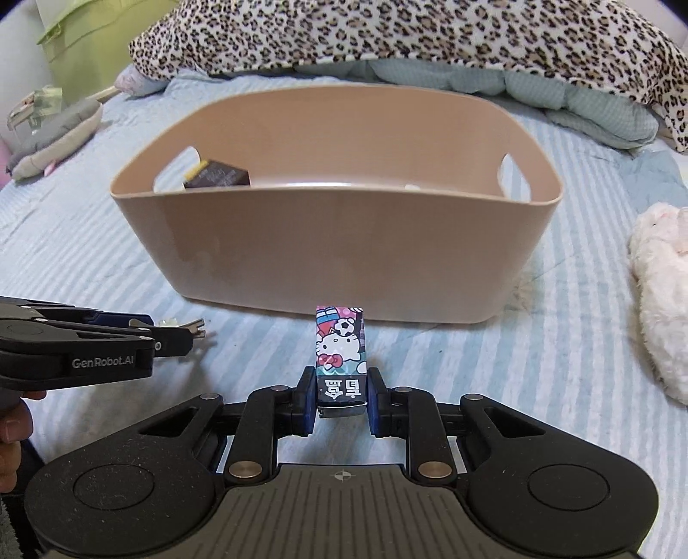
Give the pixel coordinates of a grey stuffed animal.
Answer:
(56,137)

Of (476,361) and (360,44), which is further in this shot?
(360,44)

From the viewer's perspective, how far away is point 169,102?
612mm

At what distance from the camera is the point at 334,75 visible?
24.23 inches

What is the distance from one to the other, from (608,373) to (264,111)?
404mm

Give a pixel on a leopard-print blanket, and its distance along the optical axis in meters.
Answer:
(431, 35), 0.446 meters

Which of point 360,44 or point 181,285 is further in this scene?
point 360,44

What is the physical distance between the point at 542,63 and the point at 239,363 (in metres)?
0.696

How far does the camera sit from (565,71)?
37.9 centimetres

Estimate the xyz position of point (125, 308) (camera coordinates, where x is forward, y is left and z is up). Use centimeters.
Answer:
(24.8, 20.0, -0.5)

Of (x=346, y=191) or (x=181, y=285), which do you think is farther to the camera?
(x=181, y=285)

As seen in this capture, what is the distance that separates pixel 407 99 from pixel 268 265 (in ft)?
0.716

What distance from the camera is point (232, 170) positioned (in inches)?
8.35

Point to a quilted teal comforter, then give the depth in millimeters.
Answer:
(579, 103), 435 millimeters

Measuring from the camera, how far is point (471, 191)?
0.988 ft

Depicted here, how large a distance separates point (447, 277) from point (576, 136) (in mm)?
586

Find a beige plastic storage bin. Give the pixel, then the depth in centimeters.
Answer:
(336, 241), 16.3 centimeters

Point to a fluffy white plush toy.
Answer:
[662,300]

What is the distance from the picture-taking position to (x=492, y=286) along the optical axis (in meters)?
0.181

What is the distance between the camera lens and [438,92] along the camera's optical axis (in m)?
0.251

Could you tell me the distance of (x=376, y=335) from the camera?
0.741ft

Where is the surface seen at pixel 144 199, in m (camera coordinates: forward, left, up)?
(0.153, 0.114, 0.059)
